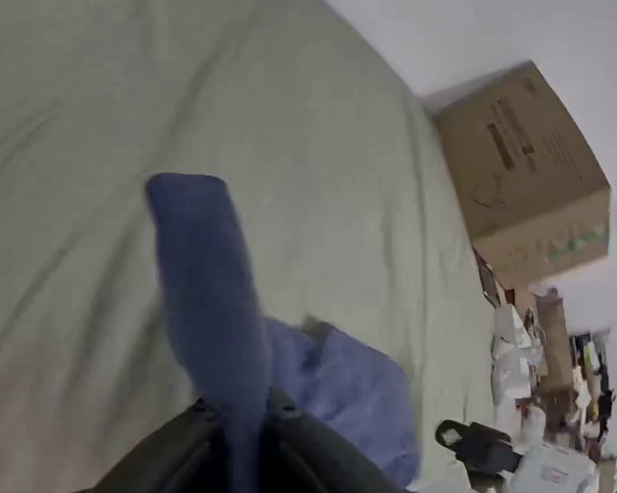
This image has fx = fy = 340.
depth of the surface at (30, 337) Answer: 16.0cm
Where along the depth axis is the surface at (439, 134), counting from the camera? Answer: 125.4cm
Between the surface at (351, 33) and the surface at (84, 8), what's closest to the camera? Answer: the surface at (84, 8)
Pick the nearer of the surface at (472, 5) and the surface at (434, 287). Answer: the surface at (434, 287)
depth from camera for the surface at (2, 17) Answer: 18.2cm
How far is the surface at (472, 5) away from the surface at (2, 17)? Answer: 122.9cm
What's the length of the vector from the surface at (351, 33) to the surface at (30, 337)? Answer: 113.5cm
